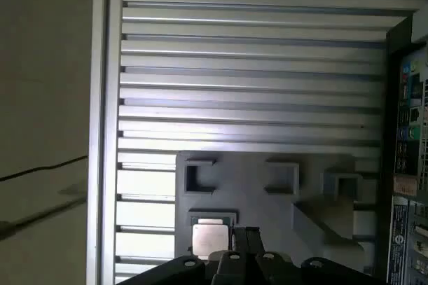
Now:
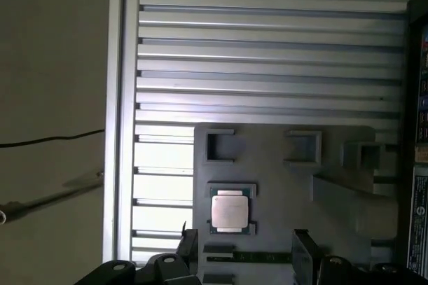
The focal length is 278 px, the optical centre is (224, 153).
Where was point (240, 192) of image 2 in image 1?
[220, 221]
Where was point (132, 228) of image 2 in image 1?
[116, 254]
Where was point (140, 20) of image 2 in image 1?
[122, 49]
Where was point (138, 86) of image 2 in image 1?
[120, 114]
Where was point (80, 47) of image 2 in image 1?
[74, 54]
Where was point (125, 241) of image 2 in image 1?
[108, 267]
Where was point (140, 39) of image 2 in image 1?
[123, 68]
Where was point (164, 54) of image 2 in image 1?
[147, 83]
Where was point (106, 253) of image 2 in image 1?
[89, 279]
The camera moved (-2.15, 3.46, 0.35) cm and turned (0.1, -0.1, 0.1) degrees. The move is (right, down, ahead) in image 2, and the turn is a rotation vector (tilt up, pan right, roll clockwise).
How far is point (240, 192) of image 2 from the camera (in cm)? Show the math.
Same point in image 1: (220, 221)
Lens distortion: small
Corrected for the turn = (220, 221) rotated by (-0.1, 0.1, -0.1) degrees = (221, 222)
Disparity in y = 222 - 192 = 30 px
Pixels from centre = 222 - 153 = 69 px
Depth = (focal length × move down - pixels from centre × move ahead) / disparity = (278 × 3.46 - 69 × 0.35) / 30 = (961.88 - 24.15) / 30 = 937.73 / 30 = 31.3 cm
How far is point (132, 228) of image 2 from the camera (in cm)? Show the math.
Same point in image 1: (116, 254)
Lens distortion: small
Corrected for the turn = (116, 254) rotated by (-0.1, 0.1, -0.1) degrees = (117, 255)
Disparity in y = 255 - 228 = 27 px
Pixels from centre = 255 - 153 = 102 px
Depth = (focal length × move down - pixels from centre × move ahead) / disparity = (278 × 3.46 - 102 × 0.35) / 27 = (961.88 - 35.7) / 27 = 926.18 / 27 = 34.3 cm
